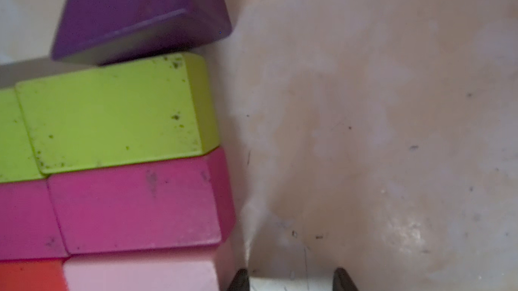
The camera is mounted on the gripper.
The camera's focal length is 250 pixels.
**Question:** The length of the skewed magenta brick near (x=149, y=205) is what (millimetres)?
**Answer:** about 62 mm

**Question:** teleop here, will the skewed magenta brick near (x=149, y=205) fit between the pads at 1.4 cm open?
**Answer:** nope

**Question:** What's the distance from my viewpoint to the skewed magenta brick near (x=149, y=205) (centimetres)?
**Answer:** about 8.6 cm

